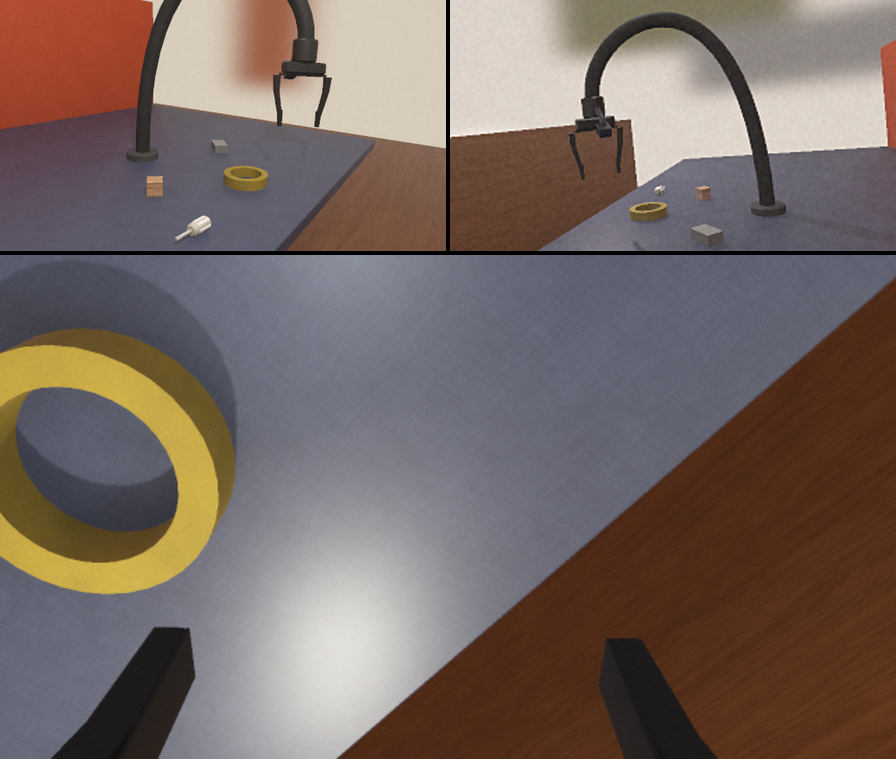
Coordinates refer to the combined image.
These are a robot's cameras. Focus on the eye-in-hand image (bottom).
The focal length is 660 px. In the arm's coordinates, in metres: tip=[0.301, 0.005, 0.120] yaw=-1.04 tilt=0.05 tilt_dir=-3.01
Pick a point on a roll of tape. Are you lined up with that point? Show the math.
Roll of tape: at (37, 523)
Where the gripper would land: (415, 417)
Offset right in the picture ≈ -0.155 m
Offset up in the picture ≈ -0.047 m
Picture right, in the arm's axes = (cos(yaw), sin(yaw)) = (cos(-1.04), sin(-1.04)) = (0.506, -0.862)
Picture up, in the arm's axes = (-sin(yaw), cos(yaw)) = (0.862, 0.506)
Move = offset right × picture right + offset up × picture up = -0.155 × (0.506, -0.862) + (-0.047) × (0.862, 0.506) = (-0.119, 0.110) m
Target = tip + move = (0.301, 0.005) + (-0.119, 0.110) = (0.182, 0.115) m
Length of the move = √((-0.119)² + 0.110²) = 0.162 m
Lined up (within 0.02 m)? 0.162 ≥ 0.02, so no
